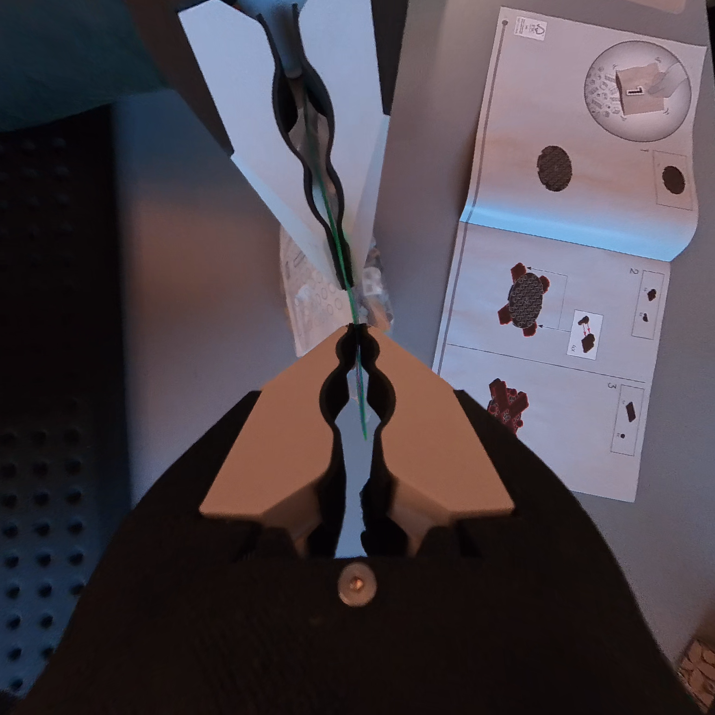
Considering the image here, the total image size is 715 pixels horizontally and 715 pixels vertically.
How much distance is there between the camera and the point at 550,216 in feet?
0.835

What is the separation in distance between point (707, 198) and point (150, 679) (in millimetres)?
424

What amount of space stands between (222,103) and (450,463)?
137 millimetres

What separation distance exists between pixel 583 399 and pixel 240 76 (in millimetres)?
298

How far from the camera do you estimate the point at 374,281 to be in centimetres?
21.0

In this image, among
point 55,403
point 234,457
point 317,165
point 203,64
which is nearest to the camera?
point 234,457

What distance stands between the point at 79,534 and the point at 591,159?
48.6cm

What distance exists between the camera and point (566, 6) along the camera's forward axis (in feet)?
0.894

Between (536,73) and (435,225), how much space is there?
0.155 metres

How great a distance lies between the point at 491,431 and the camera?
8.2cm

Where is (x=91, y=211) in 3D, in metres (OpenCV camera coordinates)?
(-0.201, -0.111, 0.252)

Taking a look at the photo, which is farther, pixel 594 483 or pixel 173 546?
pixel 594 483

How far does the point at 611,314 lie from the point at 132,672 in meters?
0.332

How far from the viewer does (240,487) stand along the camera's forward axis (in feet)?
0.228

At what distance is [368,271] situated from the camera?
214 millimetres

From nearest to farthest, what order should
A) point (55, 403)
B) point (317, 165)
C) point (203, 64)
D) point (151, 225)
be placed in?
point (203, 64) → point (317, 165) → point (55, 403) → point (151, 225)

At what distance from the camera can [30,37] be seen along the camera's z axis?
19.2 centimetres

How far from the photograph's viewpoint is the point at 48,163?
25.0cm

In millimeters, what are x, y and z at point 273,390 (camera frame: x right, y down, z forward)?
(-24, 10, 97)

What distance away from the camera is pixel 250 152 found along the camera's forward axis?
4.70 inches

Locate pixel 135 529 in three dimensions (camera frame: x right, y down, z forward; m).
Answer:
(-0.042, 0.032, 0.062)

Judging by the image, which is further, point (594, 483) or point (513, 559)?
point (594, 483)

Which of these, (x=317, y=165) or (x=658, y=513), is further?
(x=658, y=513)
